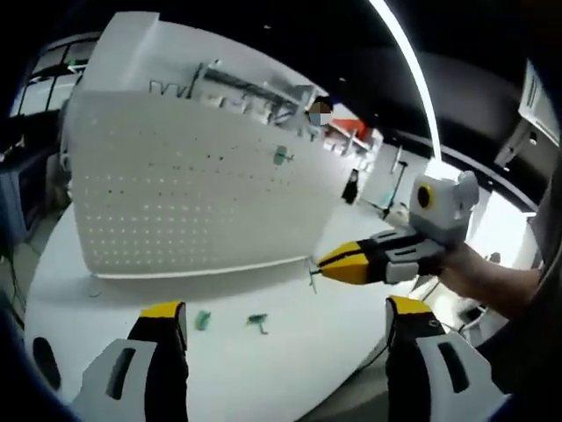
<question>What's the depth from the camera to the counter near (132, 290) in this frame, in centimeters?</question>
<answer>27.3</answer>
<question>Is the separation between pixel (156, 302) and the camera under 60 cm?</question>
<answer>Yes.</answer>
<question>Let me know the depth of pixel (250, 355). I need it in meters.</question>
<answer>0.266</answer>
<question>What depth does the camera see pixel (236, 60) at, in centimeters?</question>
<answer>201.0</answer>
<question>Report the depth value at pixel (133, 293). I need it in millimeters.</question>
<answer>270</answer>
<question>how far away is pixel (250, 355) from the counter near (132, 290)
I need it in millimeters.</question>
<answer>278</answer>
